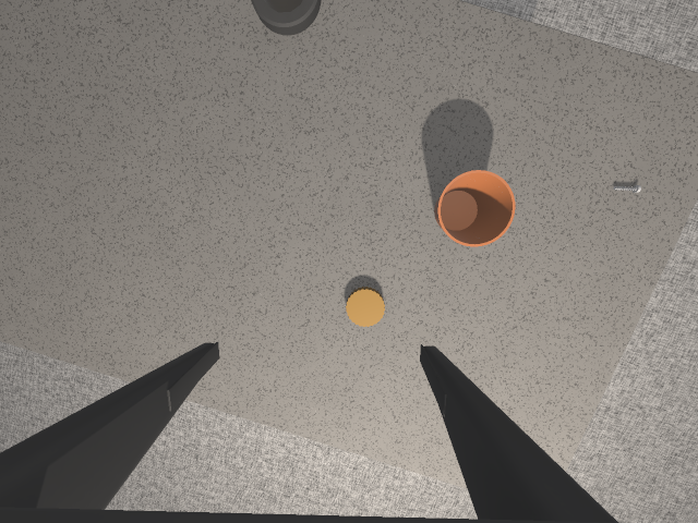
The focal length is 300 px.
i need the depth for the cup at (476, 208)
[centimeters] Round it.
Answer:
41 cm
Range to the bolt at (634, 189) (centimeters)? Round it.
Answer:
40 cm
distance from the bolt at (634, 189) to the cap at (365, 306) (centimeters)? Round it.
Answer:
39 cm
